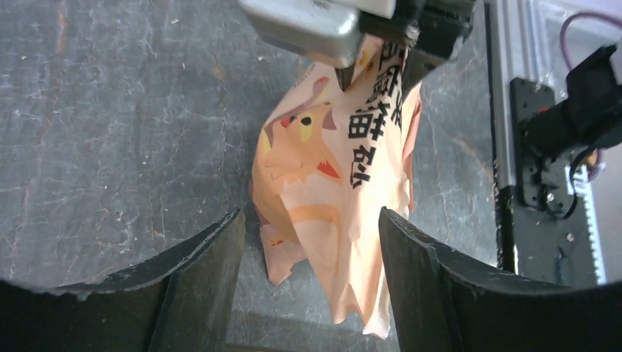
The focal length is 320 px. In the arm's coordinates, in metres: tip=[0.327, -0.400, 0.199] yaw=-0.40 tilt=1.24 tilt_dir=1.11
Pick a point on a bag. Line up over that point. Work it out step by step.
Bag: pixel (331, 165)
Spot straight below the gripper: (285, 255)
Gap right in the picture ~ 0.023 m
Gap up in the picture ~ 0.051 m
Picture right, in the arm's axes = (cos(yaw), sin(yaw)) = (cos(-0.40), sin(-0.40)) = (0.921, -0.389)
Picture up, in the arm's axes = (-sin(yaw), cos(yaw)) = (0.389, 0.921)
Move = gap right * picture right + gap up * picture up = 0.023 * (0.921, -0.389) + 0.051 * (0.389, 0.921) = (0.041, 0.038) m
Goal = tip + move = (0.327, -0.400) + (0.041, 0.038) = (0.368, -0.362) m
Length of the move = sqrt(0.041**2 + 0.038**2) = 0.056 m
Lined up to begin with (within 0.02 m)? 0.056 >= 0.02, so no
